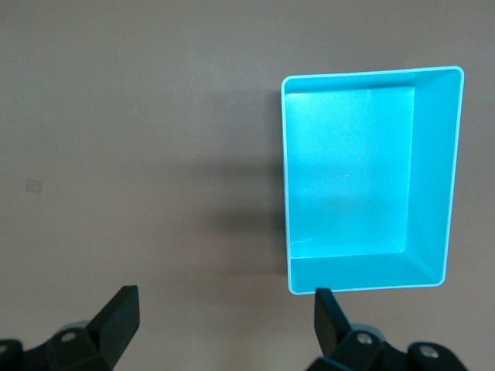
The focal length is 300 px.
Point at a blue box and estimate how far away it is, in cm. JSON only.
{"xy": [370, 137], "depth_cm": 50.7}
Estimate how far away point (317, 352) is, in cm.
59.5
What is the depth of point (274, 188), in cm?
52.5
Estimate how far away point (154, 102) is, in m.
0.493
